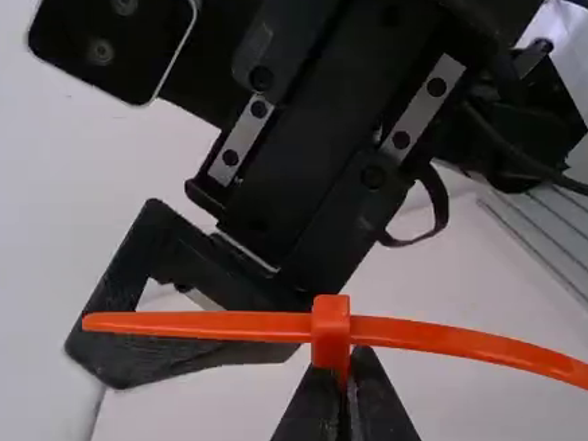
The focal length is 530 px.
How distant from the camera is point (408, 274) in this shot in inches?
32.49

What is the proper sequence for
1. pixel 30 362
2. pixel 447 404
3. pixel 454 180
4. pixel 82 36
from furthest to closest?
pixel 454 180, pixel 30 362, pixel 447 404, pixel 82 36

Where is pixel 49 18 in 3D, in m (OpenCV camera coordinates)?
(-0.074, -0.062, 0.162)

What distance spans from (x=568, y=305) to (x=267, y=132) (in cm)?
61.3

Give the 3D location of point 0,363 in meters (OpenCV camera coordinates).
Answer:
(-0.341, 0.166, 0.655)

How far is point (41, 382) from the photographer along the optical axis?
71.7 cm

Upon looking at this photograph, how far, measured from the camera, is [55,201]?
0.915 metres

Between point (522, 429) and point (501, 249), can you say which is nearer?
point (522, 429)

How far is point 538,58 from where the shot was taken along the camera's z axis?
24.4 centimetres

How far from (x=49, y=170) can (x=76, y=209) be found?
7.9 cm

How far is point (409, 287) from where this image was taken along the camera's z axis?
80.0 cm

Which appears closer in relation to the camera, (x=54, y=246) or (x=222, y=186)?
(x=222, y=186)

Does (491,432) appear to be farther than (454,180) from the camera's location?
No

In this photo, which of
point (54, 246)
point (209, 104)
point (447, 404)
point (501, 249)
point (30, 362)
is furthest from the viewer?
point (54, 246)

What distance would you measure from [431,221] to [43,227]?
639 millimetres

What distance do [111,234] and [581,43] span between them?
2.804 ft

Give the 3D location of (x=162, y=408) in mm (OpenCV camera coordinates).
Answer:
(-179, 256, 754)

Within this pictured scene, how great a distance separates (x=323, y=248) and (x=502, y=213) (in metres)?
0.753

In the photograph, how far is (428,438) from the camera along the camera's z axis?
56.3cm

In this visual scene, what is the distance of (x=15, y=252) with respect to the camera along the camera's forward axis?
757 mm

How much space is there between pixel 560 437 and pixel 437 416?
0.128m

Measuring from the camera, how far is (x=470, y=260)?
80.2cm

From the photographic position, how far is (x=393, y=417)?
6.9 centimetres
